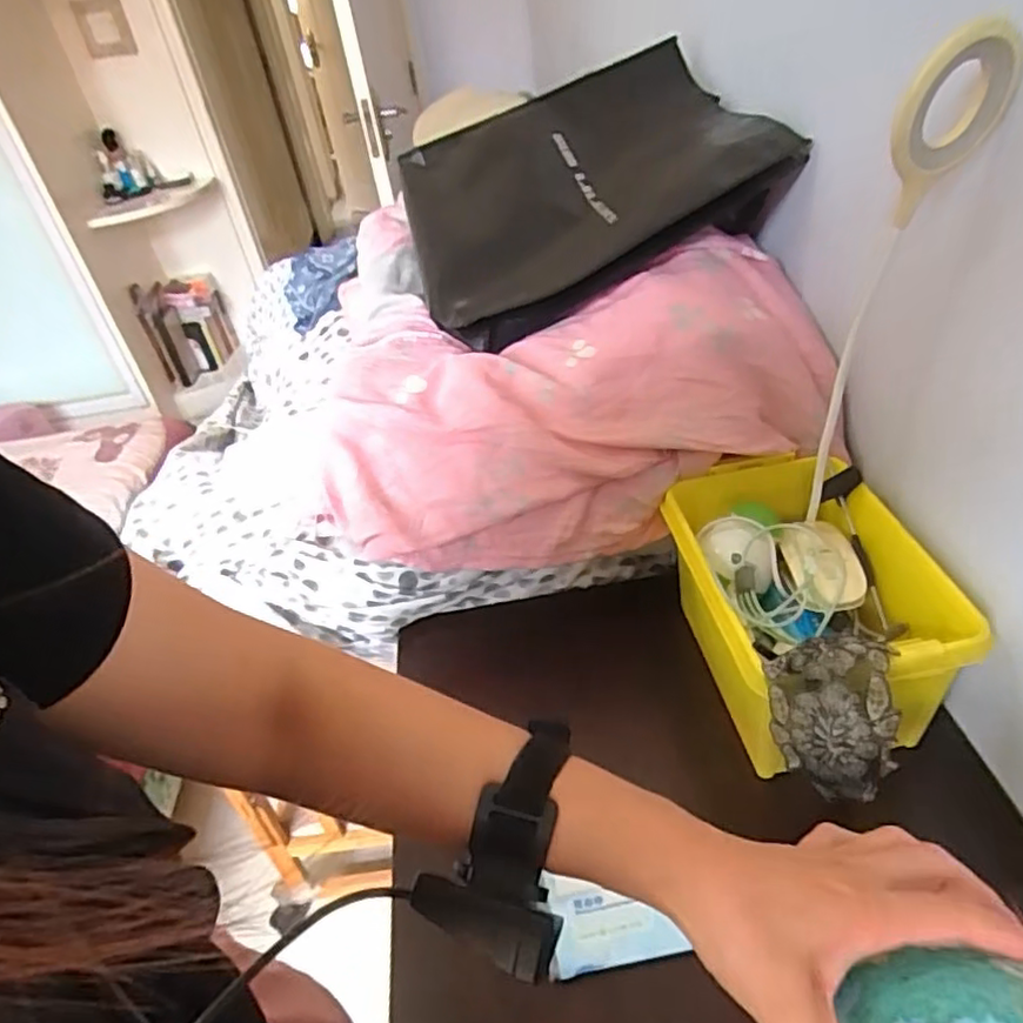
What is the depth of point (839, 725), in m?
0.505
